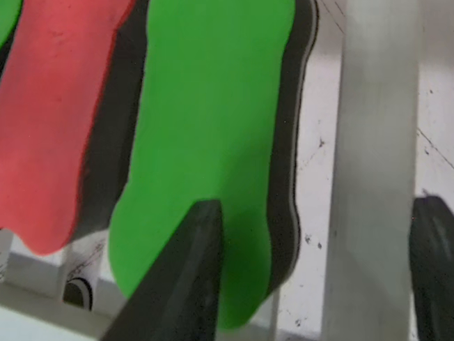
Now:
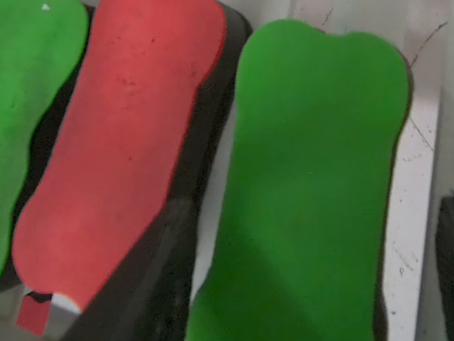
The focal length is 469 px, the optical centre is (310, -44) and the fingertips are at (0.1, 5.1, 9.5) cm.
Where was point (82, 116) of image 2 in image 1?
[18, 69]
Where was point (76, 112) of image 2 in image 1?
[13, 66]
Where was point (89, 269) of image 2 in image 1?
[27, 202]
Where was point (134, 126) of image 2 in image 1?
[62, 71]
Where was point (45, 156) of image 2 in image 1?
out of view
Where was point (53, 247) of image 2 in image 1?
out of view
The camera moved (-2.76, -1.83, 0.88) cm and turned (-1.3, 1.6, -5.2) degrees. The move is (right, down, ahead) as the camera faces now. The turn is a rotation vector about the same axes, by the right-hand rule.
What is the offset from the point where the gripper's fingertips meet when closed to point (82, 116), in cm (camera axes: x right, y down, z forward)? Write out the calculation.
Same point in image 1: (18, 69)
Lens distortion: small
Corrected for the turn = (18, 69) rotated by (1.3, -1.6, 5.2) degrees = (-8, 32)
Shift in x = -8 - 82 = -90 px
Pixels from centre = -8 - 310 = -318 px
Depth = (focal length · move right - pixels from centre · move ahead) / shift = (469 · (-2.76) - (-318) · 0.88) / (-90) = (-1294.44 - (-279.84)) / (-90) = -1014.6 / (-90) = 11.3 cm
Right of the camera ≈ -5.5 cm
Down from the camera ≈ 3.6 cm
From the fingertips = (right, down, depth) - fingertips = (-5.5, 3.6, 11.3) - (0.1, 5.1, 9.5) = (-5.6, -1.5, 1.8) cm
Between the fingers? no
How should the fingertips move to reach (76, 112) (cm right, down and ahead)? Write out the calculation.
Same point in image 1: (13, 66)
Lens distortion: small
Corrected for the turn = (13, 66) rotated by (1.3, -1.6, 5.2) degrees = (-13, 28)
Shift in x = -13 - 76 = -89 px
Pixels from centre = -13 - 310 = -323 px
Depth = (focal length · move right - pixels from centre · move ahead) / shift = (469 · (-2.76) - (-323) · 0.88) / (-89) = (-1294.44 - (-284.24)) / (-89) = -1010.2 / (-89) = 11.4 cm
Right of the camera ≈ -5.8 cm
Down from the camera ≈ 3.5 cm
From the fingertips = (right, down, depth) - fingertips = (-5.8, 3.5, 11.4) - (0.1, 5.1, 9.5) = (-5.9, -1.6, 1.9) cm
Between the fingers? no
